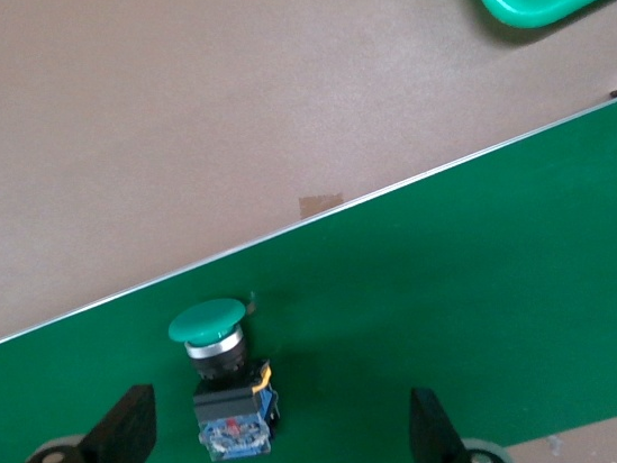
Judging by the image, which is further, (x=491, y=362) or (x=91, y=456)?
(x=491, y=362)

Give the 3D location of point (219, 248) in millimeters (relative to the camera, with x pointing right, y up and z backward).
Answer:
(-62, -12, -306)

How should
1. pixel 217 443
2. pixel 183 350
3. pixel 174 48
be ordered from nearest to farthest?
pixel 217 443, pixel 183 350, pixel 174 48

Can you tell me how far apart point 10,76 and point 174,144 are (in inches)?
5.09

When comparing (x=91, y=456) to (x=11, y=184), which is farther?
(x=11, y=184)

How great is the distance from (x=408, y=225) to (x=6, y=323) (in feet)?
1.050

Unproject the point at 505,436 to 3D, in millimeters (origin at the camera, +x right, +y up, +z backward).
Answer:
(103, -107, -221)

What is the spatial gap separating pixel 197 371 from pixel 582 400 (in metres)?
0.196

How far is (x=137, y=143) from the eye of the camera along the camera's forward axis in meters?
0.304

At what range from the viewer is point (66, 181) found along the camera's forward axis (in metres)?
0.315

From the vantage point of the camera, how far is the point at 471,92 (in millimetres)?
269

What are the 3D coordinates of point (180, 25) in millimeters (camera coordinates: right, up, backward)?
(-84, 136, -289)

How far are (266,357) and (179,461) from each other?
0.281 ft

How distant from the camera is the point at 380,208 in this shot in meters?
0.216

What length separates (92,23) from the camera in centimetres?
29.7

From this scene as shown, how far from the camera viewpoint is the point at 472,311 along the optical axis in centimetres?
21.7

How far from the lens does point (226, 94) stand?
291mm

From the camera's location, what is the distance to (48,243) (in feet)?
1.062

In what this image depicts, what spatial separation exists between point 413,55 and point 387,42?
0.018 metres

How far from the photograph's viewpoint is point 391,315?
22.2 cm

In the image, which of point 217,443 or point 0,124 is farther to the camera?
point 0,124

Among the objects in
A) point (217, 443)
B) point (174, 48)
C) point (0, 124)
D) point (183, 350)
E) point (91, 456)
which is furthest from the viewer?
point (0, 124)

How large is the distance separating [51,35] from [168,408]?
26.1 centimetres
